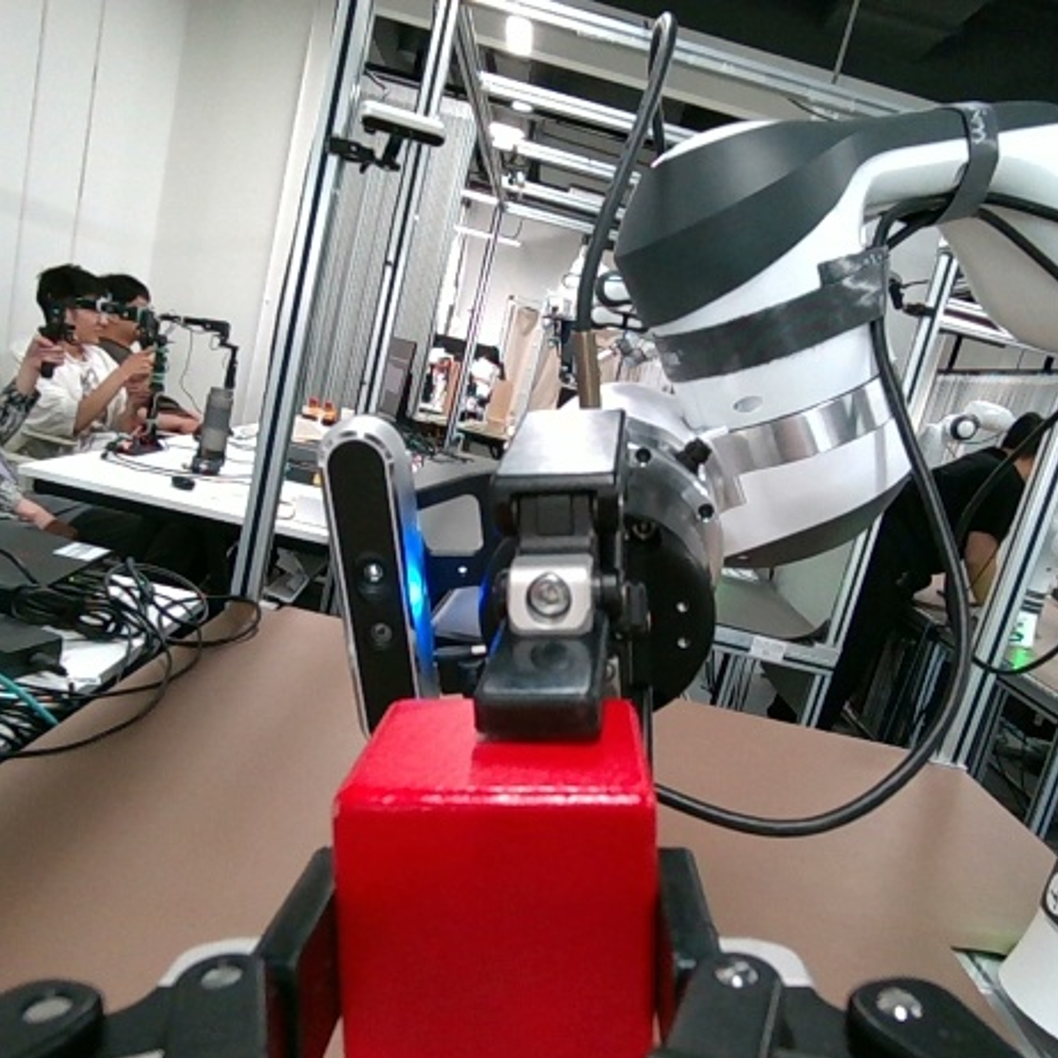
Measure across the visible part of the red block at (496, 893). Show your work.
True size ≈ 4.8 cm
Opposite edges: (337, 893), (656, 893)
Size in the image = 656 − 337 = 319 px
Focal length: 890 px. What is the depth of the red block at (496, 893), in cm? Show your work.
Depth = focal length × true size / size in the image = 890 × 4.8 / 319 = 13.4 cm
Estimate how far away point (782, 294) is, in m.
0.412
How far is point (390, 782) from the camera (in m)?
0.137
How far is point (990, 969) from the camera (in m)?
0.877
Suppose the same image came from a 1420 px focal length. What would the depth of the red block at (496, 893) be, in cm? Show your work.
Depth = focal length × true size / size in the image = 1420 × 4.8 / 319 = 21.4 cm
